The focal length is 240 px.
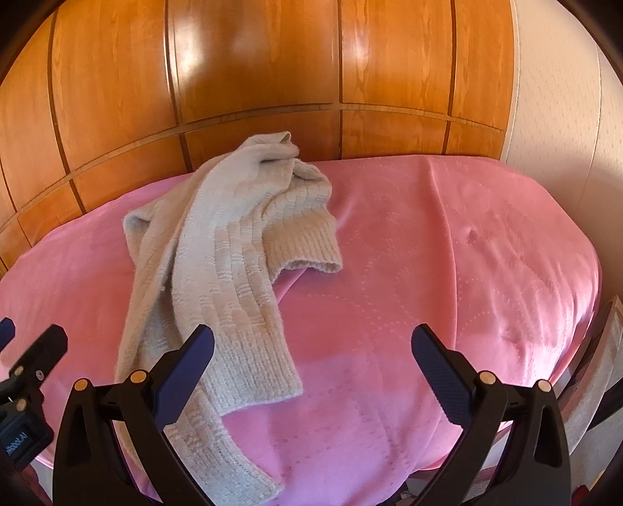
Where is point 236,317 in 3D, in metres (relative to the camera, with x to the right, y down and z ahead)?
(-0.069, 0.052, 0.209)

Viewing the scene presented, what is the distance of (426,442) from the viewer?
0.459ft

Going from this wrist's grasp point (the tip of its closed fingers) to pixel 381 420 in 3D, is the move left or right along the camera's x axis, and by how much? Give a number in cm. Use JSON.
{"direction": "right", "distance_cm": 5.6}

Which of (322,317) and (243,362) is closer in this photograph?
(243,362)

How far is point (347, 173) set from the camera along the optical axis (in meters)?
0.475

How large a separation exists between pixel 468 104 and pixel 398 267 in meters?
0.644

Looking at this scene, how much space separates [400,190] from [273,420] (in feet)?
1.369

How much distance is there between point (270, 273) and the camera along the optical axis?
266 millimetres

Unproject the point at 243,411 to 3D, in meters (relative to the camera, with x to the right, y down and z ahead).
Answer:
(-0.058, 0.126, 0.168)

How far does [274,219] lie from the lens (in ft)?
1.139

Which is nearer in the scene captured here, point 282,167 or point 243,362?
point 243,362

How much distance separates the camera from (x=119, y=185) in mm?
467

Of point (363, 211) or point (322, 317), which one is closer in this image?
point (322, 317)

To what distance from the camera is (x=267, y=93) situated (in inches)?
17.02

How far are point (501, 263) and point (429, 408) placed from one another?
24.9 centimetres

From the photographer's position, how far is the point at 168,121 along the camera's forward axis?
413 millimetres

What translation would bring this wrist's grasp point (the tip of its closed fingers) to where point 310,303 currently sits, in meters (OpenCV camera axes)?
(-0.002, 0.008, 0.121)

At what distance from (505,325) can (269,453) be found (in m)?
0.278

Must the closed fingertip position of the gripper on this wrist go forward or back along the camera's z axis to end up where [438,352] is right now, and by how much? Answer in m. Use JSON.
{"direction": "back", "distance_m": 0.052}

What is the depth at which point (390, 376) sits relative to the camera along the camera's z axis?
189mm

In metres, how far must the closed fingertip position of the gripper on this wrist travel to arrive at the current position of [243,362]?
0.091

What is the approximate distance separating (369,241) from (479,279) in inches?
6.40

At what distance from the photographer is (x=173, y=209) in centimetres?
33.8

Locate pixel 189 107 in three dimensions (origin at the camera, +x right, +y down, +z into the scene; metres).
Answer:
(-0.272, -0.341, 0.407)

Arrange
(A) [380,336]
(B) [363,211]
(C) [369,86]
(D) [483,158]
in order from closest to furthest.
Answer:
1. (A) [380,336]
2. (B) [363,211]
3. (C) [369,86]
4. (D) [483,158]

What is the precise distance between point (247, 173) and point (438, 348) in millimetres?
384

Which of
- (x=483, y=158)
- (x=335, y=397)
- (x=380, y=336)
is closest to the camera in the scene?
(x=335, y=397)
